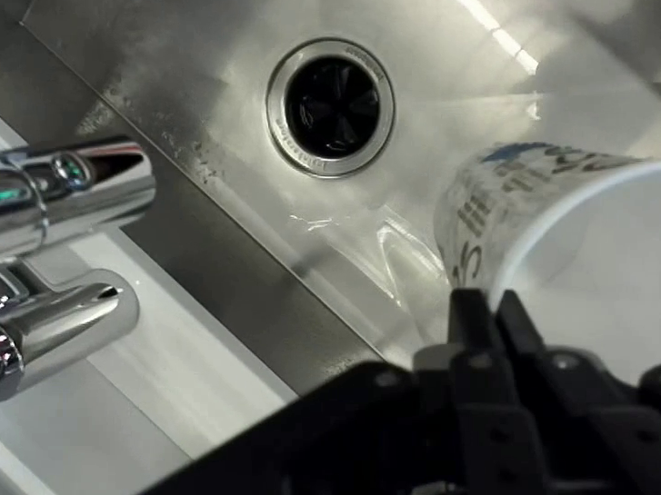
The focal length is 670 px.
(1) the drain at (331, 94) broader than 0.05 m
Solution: yes
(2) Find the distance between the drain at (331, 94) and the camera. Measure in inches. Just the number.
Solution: 22.6
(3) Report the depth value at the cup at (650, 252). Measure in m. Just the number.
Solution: 0.207
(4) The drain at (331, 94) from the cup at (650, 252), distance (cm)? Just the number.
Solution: 41.2
